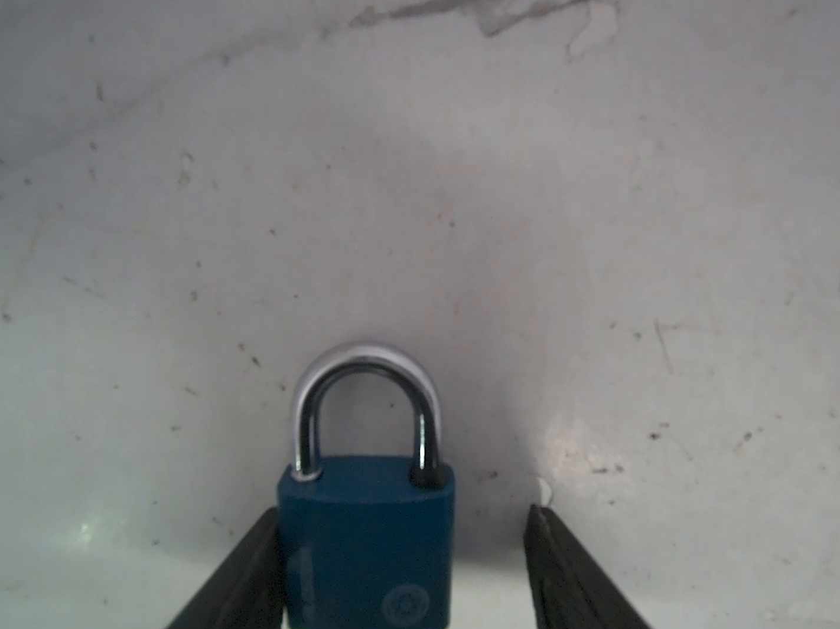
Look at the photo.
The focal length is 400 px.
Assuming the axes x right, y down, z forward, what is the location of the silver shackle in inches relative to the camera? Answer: (-0.3, 0.4, 3.4)
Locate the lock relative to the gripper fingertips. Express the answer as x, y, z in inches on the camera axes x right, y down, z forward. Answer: (-0.4, -0.5, -0.6)
